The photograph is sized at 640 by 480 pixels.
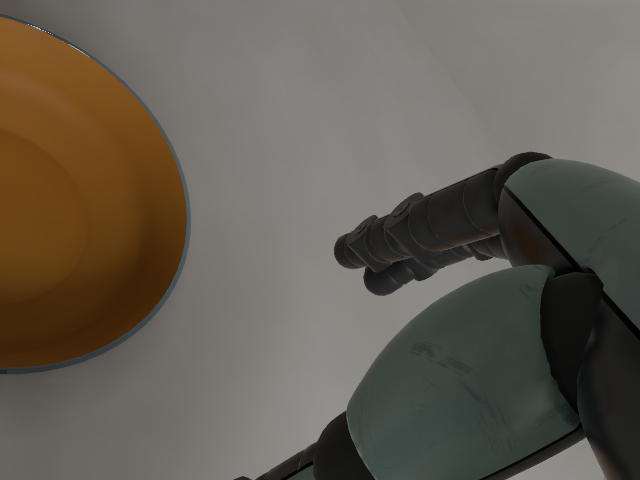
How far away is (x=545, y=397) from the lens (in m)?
0.072

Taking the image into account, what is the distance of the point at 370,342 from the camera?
486 mm

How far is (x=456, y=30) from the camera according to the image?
1.081 meters

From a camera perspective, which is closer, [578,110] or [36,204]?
[36,204]

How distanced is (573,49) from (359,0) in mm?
520

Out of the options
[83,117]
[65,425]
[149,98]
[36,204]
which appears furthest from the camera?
[149,98]

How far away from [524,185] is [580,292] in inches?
1.27

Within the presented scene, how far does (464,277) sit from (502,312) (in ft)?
1.829

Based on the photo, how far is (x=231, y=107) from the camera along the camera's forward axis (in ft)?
1.563

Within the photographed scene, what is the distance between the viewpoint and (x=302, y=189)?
498mm

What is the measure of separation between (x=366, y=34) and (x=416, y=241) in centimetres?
56.8

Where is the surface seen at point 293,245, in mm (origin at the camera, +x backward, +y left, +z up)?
(-467, 21, -4)

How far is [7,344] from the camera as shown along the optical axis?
287mm

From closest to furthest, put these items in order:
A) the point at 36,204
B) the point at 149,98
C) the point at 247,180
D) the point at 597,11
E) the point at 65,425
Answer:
the point at 65,425 < the point at 36,204 < the point at 149,98 < the point at 247,180 < the point at 597,11

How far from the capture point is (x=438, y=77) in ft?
2.452

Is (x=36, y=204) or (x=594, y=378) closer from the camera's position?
(x=594, y=378)

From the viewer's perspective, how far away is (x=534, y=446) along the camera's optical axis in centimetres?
7.5

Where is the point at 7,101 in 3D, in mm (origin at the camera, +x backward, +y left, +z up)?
(-336, 177, 78)

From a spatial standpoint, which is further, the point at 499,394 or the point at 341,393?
the point at 341,393

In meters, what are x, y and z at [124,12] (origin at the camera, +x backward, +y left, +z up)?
(-0.437, 0.144, 0.167)

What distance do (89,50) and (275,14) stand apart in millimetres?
213

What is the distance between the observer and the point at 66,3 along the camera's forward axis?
1.328ft

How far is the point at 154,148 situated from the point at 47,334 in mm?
123
